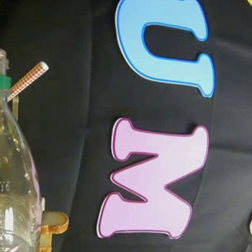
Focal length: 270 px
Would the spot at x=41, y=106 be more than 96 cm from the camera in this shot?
No
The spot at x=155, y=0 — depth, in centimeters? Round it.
About 74 cm
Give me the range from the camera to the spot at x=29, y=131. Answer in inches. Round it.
About 26 in
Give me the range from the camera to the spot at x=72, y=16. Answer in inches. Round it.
About 27 in
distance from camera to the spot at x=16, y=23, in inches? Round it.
About 25 in
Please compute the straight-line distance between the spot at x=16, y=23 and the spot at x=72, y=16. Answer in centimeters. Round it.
About 16 cm
